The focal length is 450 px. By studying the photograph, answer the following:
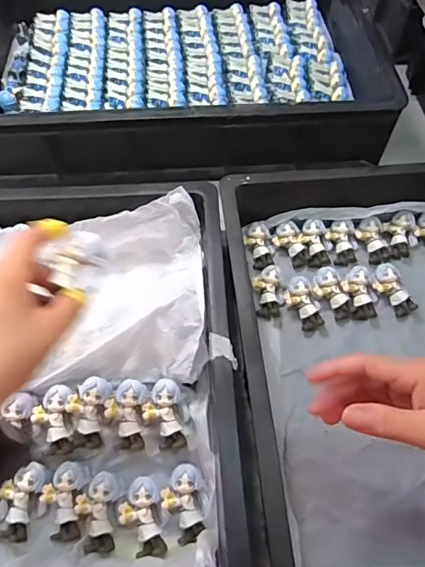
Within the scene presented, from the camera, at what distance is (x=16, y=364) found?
0.872 ft

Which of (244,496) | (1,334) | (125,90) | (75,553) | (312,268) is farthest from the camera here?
(125,90)

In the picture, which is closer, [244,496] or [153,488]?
[244,496]

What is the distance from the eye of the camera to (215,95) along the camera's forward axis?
2.155ft

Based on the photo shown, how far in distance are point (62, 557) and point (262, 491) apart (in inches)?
7.14

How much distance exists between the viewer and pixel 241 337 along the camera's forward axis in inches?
16.44

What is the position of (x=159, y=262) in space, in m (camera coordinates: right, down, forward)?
(-0.060, -0.024, 0.492)

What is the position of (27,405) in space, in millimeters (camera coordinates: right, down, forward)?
(-173, 112, 418)

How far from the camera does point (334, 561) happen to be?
15.92 inches

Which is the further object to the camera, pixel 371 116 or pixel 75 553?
pixel 371 116

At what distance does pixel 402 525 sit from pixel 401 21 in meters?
0.713

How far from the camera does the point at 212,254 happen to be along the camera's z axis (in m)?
0.467

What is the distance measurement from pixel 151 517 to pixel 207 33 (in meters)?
0.707

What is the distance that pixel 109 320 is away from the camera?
1.498 feet

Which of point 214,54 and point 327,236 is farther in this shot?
point 214,54

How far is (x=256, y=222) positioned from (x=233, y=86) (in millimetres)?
246

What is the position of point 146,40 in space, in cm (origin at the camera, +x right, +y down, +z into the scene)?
(-11.1, -40.7, 72.4)

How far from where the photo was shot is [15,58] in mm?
696

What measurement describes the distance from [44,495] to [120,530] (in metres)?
0.075

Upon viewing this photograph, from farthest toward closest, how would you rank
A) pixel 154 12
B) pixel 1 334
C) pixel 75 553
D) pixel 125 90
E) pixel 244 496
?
pixel 154 12
pixel 125 90
pixel 75 553
pixel 244 496
pixel 1 334

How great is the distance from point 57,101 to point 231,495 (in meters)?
0.575

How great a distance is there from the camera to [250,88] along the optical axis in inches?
26.20

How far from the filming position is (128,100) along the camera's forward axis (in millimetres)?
649
